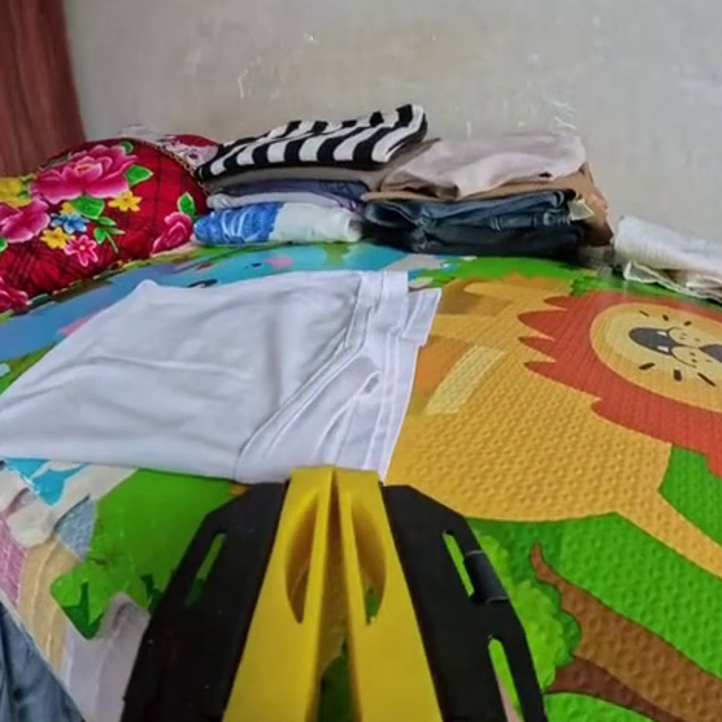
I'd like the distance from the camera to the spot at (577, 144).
I'd say 1.009 m.
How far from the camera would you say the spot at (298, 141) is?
I'd say 1.045 m.
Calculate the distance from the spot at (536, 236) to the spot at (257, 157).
I'd say 0.690 m.
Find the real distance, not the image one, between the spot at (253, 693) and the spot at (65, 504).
About 0.309 m apart.
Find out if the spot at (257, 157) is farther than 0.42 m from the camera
Yes.
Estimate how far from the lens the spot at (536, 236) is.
Roughly 0.811 m from the viewpoint.
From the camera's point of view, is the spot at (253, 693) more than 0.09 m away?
No.
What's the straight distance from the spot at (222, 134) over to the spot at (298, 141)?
The distance is about 0.742 m.
